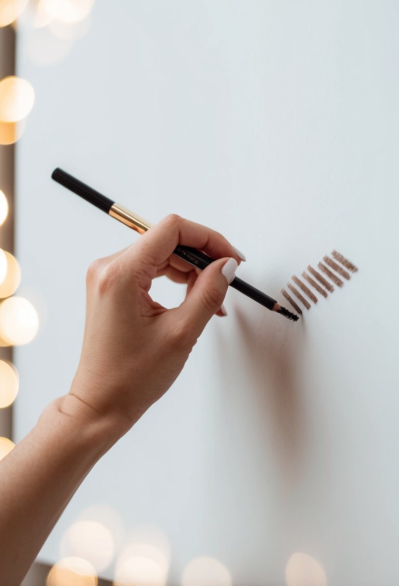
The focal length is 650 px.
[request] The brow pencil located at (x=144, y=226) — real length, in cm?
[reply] 16.5
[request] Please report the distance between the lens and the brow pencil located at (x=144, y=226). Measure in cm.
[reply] 37.7
